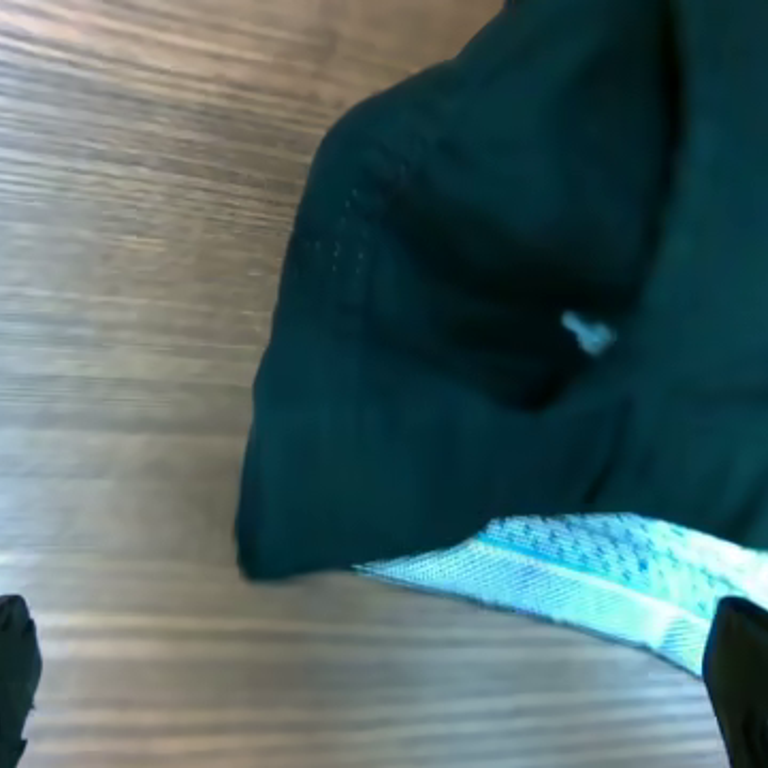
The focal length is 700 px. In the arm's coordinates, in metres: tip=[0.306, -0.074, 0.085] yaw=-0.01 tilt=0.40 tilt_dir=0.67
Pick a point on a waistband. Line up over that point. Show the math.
Waistband: pixel (630, 577)
Where the gripper would land: (269, 458)
Gap right in the picture ≈ 0.128 m
Gap up in the picture ≈ -0.060 m
Picture right, in the arm's axes = (cos(yaw), sin(yaw)) = (cos(-0.01), sin(-0.01)) = (1.000, -0.010)
Picture up, in the arm's axes = (-sin(yaw), cos(yaw)) = (0.010, 1.000)
Move = gap right · picture right + gap up · picture up = 0.128 · (1.000, -0.010) + (-0.060) · (0.010, 1.000) = (0.127, -0.061) m
Target = tip + move = (0.306, -0.074) + (0.127, -0.061) = (0.433, -0.135) m
Distance to move = √(0.127² + (-0.061)²) = 0.141 m
Lined up to begin with (within 0.02 m)? 0.141 ≥ 0.02, so no
